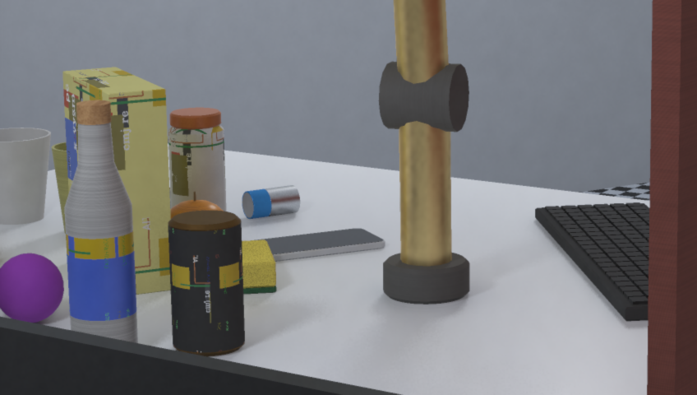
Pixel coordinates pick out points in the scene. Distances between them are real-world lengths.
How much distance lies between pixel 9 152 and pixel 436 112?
60.9 cm

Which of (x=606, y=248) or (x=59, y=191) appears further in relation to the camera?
(x=59, y=191)

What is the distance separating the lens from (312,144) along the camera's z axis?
5.095m

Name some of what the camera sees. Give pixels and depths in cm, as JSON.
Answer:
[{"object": "jar", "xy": [196, 156], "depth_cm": 214.3}, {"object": "phone", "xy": [323, 243], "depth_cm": 215.1}]

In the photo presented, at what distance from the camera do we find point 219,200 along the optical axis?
2166 millimetres

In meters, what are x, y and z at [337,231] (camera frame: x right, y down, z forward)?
(-0.012, 0.038, 2.206)

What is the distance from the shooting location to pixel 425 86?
189.6cm

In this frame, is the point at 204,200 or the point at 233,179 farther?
the point at 233,179

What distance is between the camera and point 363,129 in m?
5.159

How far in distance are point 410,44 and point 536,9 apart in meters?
3.506

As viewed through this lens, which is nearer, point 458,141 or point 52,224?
point 52,224

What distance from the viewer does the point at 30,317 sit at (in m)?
1.875

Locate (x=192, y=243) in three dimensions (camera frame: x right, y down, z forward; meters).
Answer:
(-0.138, 0.041, 1.753)

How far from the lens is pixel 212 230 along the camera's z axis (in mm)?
1750

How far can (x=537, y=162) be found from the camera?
5.440 m

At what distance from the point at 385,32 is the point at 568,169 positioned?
718 millimetres

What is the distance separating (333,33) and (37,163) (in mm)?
2812

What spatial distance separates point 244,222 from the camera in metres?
2.295
